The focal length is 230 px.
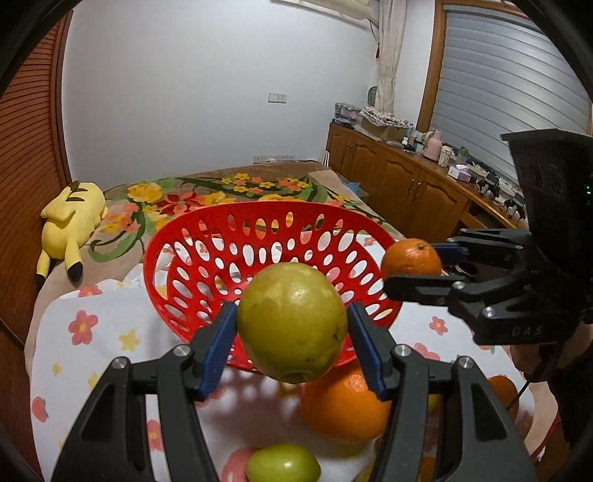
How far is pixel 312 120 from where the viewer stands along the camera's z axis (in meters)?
1.980

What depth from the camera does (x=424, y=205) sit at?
132.8 centimetres

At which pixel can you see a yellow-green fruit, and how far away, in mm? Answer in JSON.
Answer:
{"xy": [292, 322], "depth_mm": 93}

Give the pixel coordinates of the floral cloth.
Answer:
(96, 334)

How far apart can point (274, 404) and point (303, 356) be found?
142mm

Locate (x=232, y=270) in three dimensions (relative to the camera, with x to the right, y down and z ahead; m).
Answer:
(-0.086, 0.033, 0.303)

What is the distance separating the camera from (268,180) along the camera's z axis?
4.076 ft

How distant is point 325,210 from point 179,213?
2.668 feet

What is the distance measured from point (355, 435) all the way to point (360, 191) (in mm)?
1870

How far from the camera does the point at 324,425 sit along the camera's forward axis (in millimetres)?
129

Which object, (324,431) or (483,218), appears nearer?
(324,431)

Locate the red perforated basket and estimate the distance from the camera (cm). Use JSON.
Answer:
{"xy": [206, 259], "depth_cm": 27.3}

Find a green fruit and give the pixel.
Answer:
[284, 463]

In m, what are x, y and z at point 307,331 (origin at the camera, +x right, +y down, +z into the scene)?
(0.005, 0.036, 0.092)

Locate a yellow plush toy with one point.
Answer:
[71,218]

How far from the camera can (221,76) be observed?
4.559 ft

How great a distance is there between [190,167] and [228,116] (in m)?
0.560

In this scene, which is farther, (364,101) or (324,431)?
(364,101)

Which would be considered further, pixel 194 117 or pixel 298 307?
pixel 194 117

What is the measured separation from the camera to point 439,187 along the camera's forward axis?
1.192 meters

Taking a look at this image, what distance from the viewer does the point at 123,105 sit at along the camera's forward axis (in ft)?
3.731

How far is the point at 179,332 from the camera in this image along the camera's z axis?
4.98 inches
